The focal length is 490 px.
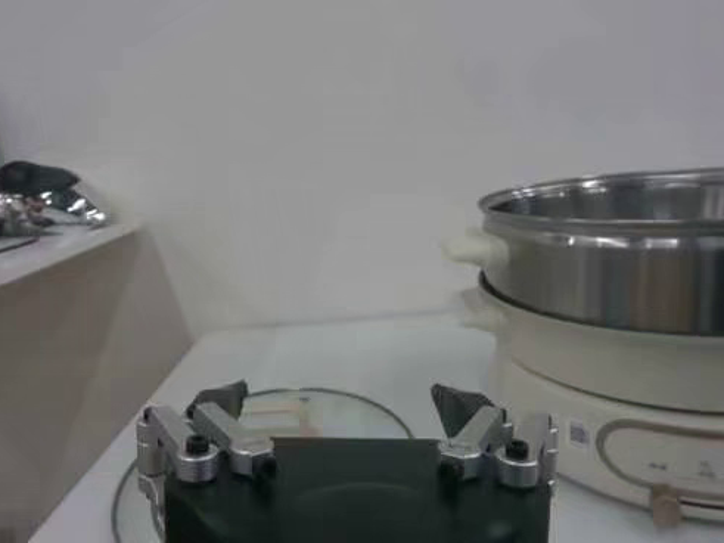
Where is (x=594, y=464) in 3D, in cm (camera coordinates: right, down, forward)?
(17.6, 14.6, 37.9)

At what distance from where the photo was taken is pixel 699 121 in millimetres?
707

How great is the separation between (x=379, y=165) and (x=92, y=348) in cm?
61.3

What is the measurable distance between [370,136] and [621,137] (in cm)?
36.0

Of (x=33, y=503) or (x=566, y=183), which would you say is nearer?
(x=566, y=183)

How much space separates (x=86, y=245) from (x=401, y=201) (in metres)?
0.466

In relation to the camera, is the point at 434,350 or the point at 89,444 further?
the point at 89,444

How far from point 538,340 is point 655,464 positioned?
112mm

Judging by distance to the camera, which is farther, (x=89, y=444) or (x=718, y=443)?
(x=89, y=444)

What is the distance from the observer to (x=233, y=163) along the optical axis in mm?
759

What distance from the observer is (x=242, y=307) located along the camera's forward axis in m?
0.821

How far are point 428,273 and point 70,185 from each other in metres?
0.573

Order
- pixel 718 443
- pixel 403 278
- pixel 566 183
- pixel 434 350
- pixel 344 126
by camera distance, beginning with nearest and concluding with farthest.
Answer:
pixel 718 443 → pixel 566 183 → pixel 434 350 → pixel 344 126 → pixel 403 278

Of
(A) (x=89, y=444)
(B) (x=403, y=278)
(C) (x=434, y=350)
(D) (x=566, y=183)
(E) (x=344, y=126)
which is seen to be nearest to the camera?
(D) (x=566, y=183)

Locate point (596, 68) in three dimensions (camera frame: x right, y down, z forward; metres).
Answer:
(0.326, -0.283, 0.700)

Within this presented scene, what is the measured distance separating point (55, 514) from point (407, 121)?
64.8 centimetres

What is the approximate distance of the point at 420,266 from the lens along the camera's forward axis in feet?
2.595

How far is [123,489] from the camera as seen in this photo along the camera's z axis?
453mm

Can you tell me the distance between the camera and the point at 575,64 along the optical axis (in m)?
0.700

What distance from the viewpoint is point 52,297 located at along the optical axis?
828 mm

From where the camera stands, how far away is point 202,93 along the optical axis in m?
0.733

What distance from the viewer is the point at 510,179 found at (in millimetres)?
749

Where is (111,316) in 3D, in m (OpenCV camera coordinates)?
(-0.450, 0.081, 0.835)
